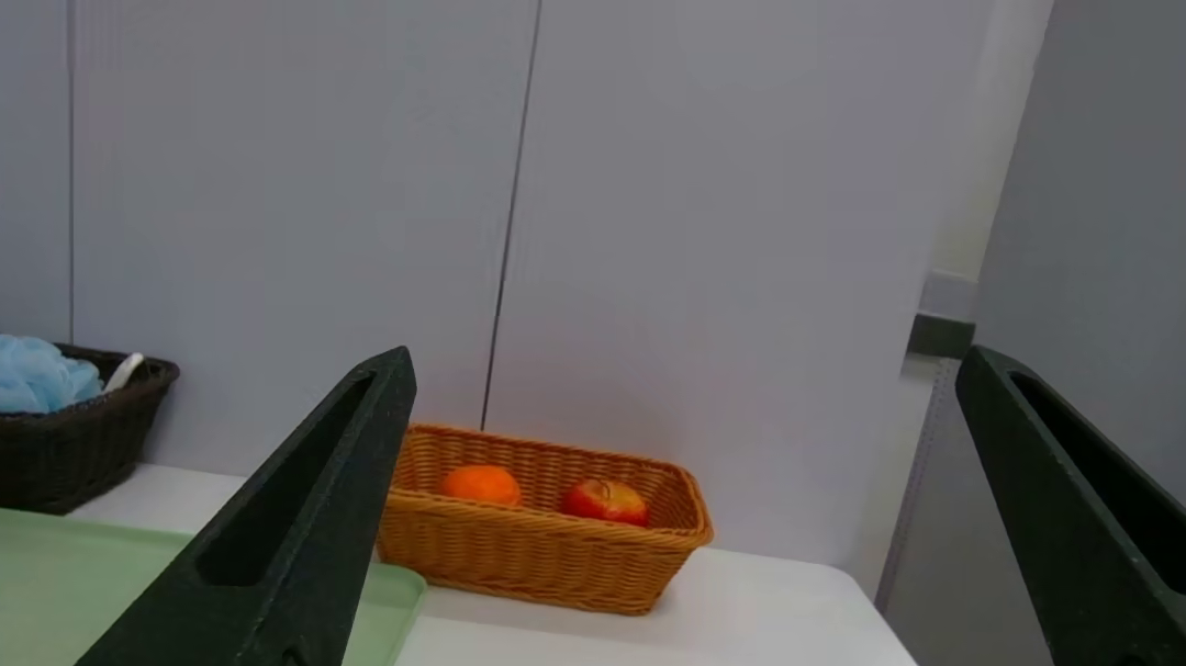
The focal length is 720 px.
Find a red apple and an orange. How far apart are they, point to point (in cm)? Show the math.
Red apple: at (603, 500), depth: about 59.9 cm
Orange: at (471, 478), depth: about 59.4 cm
Gap in the image plane: about 11.1 cm
Depth gap = 59.9 - 59.4 = 0.5 cm
Distance = sqrt(gap in the image plane^2 + depth gap^2) = sqrt(11.1^2 + 0.5^2) = 11.1 cm
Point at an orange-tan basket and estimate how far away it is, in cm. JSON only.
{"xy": [525, 552], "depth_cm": 54.9}
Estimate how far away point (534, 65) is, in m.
0.63
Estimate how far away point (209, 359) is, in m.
0.69
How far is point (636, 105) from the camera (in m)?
0.64
